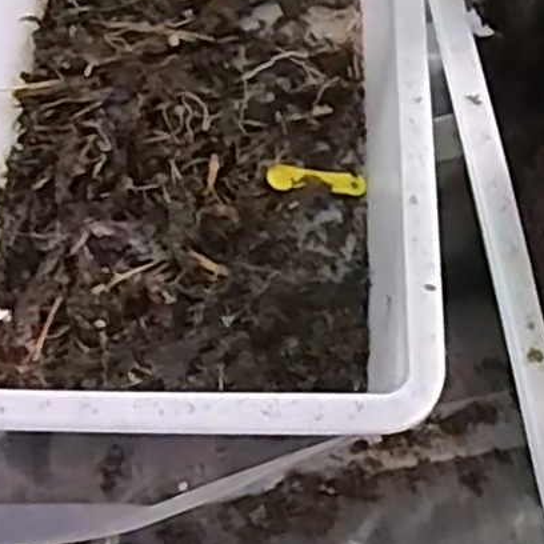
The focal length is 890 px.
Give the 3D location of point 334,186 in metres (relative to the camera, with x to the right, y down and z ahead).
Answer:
(0.038, -0.053, 0.544)

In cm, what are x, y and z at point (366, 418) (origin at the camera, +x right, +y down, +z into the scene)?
(4.2, 6.5, 39.8)

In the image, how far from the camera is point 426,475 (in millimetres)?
499

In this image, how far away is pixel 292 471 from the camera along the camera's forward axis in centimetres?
49.3

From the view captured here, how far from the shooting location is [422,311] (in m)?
0.413

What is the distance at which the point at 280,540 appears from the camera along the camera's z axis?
0.497 m

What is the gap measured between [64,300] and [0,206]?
0.243 ft

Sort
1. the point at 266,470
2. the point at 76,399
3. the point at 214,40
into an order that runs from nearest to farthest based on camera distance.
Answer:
the point at 76,399 < the point at 266,470 < the point at 214,40

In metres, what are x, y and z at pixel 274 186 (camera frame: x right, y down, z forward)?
(0.001, -0.052, 0.541)

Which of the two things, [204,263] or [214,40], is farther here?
[214,40]

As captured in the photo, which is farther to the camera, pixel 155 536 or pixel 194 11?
pixel 194 11

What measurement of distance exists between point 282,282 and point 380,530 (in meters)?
0.149

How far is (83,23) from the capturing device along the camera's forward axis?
58.6 cm

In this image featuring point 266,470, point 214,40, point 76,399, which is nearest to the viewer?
point 76,399

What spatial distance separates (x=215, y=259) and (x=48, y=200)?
4.14 inches

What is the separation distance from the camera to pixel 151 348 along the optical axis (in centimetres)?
51.0

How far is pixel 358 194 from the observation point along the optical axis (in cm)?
54.8

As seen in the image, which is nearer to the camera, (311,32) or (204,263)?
(204,263)

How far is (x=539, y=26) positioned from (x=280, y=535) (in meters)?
0.308

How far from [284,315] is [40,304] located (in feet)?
0.456

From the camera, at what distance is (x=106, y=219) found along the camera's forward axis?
535 millimetres

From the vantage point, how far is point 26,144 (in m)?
0.555

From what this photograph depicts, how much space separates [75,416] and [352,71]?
0.289 metres
